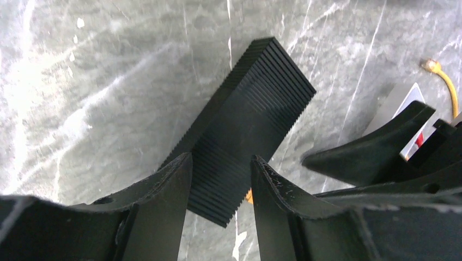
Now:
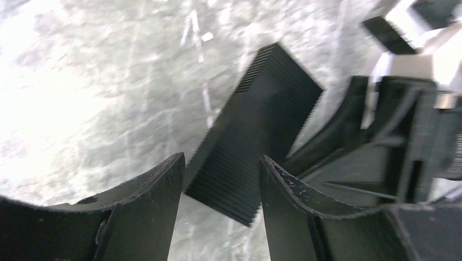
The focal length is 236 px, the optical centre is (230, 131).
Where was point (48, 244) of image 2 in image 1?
on the gripper
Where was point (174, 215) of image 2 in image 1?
on the gripper
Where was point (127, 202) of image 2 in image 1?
on the gripper
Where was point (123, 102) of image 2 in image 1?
hidden
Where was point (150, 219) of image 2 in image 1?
on the gripper
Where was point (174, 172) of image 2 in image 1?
on the gripper
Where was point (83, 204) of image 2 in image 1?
on the gripper
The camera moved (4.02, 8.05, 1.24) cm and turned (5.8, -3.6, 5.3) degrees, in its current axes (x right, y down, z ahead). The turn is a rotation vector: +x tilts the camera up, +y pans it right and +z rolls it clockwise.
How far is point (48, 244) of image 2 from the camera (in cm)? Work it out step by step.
Same point in image 1: it moves with the camera, so can't triangulate
Depth by eye ≈ 4.3 cm
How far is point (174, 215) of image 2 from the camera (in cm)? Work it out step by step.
Same point in image 1: it moves with the camera, so can't triangulate
Depth by eye ≈ 12.6 cm
